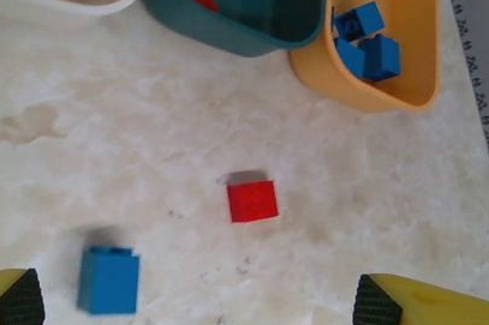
(1) Would nudging the red cube-shaped brick at (x=252, y=199) leftward in the camera's view give it more room from the blue plastic brick at (x=108, y=289)?
[A] no
[B] yes
Solution: A
(2) Would moving the blue plastic brick at (x=108, y=289) a bit to the left, as the camera sees it, bring it sideways closer to the red cube-shaped brick at (x=252, y=199)?
[A] yes
[B] no
Solution: B
(3) Reading the image from its top edge downward, does the red cube-shaped brick at (x=252, y=199) come before the blue plastic brick at (x=108, y=289)?
[A] yes
[B] no
Solution: A
